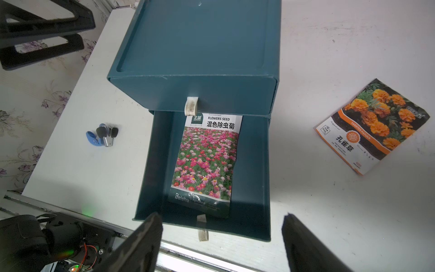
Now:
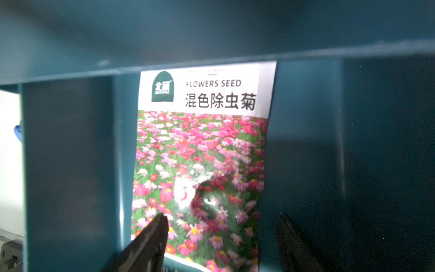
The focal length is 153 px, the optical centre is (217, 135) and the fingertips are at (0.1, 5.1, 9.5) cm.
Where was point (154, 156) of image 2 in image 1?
[189, 146]
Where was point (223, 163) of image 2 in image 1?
[220, 148]
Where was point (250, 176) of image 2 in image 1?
[230, 154]
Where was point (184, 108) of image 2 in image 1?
[206, 126]
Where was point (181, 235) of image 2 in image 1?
[198, 181]
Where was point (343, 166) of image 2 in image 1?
[263, 152]
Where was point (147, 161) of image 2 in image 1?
[185, 149]
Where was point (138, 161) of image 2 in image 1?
[180, 149]
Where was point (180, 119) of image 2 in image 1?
[204, 131]
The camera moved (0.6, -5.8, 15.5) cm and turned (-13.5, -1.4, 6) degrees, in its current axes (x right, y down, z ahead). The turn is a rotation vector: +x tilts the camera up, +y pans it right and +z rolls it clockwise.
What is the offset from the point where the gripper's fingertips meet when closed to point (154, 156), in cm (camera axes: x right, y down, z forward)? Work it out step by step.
Match in image 1: (189, 146)
Lens distortion: small
With the camera's turn undone = (189, 146) rotated by (13.5, 1.4, -6) degrees = (192, 113)
Disparity in y = 113 - 156 = -43 px
Pixels from centre = 113 - 135 = -22 px
Depth = (focal length * move down - pixels from centre * move ahead) / disparity = (153 * (-5.8) - (-22) * 15.5) / (-43) = (-887.4 - (-341)) / (-43) = -546.4 / (-43) = 12.7 cm
Right of the camera = (x - centre x) * depth / focal length = (154 - 217) * 12.7 / 153 = -5.2 cm
Down from the camera = (y - centre y) * depth / focal length = (156 - 135) * 12.7 / 153 = 1.7 cm
From the fingertips = (right, down, depth) - fingertips = (-5.2, 1.7, 12.7) - (0.1, 5.1, 9.5) = (-5.3, -3.4, 3.2) cm
Between the fingers? no
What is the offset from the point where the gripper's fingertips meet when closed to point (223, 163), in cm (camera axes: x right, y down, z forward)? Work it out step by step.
Match in image 1: (220, 148)
Lens distortion: small
With the camera's turn undone = (220, 148) rotated by (13.5, 1.4, -6) degrees = (223, 111)
Disparity in y = 111 - 163 = -52 px
Pixels from centre = 111 - 135 = -24 px
Depth = (focal length * move down - pixels from centre * move ahead) / disparity = (153 * (-5.8) - (-24) * 15.5) / (-52) = (-887.4 - (-372)) / (-52) = -515.4 / (-52) = 9.9 cm
Right of the camera = (x - centre x) * depth / focal length = (223 - 217) * 9.9 / 153 = 0.4 cm
Down from the camera = (y - centre y) * depth / focal length = (163 - 135) * 9.9 / 153 = 1.8 cm
From the fingertips = (right, down, depth) - fingertips = (0.4, 1.8, 9.9) - (0.1, 5.1, 9.5) = (0.3, -3.3, 0.4) cm
Between the fingers? no
